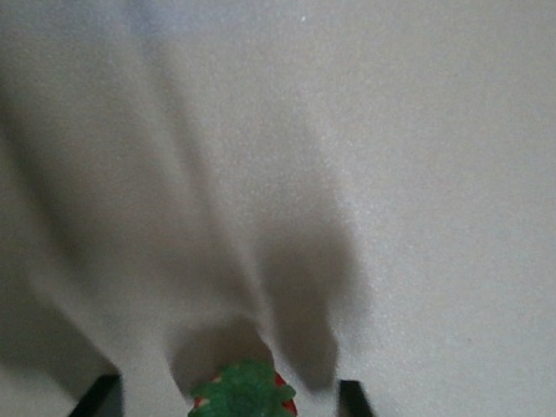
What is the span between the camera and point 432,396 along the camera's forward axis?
164 mm

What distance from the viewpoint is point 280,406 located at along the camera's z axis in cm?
13.4

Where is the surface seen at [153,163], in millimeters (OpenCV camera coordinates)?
(-33, -12, 127)

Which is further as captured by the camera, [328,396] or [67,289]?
[328,396]

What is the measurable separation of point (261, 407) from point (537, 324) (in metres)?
0.098

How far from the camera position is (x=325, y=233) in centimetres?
14.1

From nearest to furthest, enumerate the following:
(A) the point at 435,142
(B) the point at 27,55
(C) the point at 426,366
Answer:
(B) the point at 27,55
(A) the point at 435,142
(C) the point at 426,366

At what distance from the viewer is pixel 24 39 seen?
0.375 feet

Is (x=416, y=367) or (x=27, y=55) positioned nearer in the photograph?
(x=27, y=55)

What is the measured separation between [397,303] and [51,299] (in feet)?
0.338

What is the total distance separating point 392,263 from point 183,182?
0.220ft

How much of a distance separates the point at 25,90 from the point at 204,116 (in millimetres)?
44

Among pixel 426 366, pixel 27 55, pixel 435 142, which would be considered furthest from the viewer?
pixel 426 366

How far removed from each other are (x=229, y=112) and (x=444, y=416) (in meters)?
0.128

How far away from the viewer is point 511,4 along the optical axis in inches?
5.22

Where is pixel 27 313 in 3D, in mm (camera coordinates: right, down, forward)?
(-71, 30, 132)

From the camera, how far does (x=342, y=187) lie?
0.453 feet

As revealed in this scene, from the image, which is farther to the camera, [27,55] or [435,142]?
[435,142]

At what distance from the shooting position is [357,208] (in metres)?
0.141

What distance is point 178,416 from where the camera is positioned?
0.489 ft

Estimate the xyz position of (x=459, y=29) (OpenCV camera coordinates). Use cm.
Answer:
(4.8, -4.7, 13.2)

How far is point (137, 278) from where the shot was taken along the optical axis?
0.442 ft

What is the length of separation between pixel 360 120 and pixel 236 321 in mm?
68
